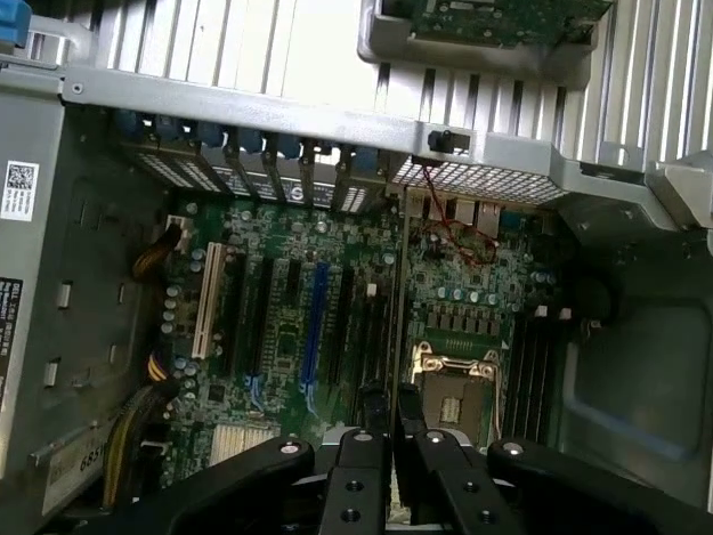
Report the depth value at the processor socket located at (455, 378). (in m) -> 0.357
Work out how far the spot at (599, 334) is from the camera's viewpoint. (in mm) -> 336
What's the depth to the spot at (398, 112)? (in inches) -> 15.0
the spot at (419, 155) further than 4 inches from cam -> Yes
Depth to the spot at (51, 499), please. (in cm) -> 23.3
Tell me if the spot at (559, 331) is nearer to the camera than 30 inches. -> Yes
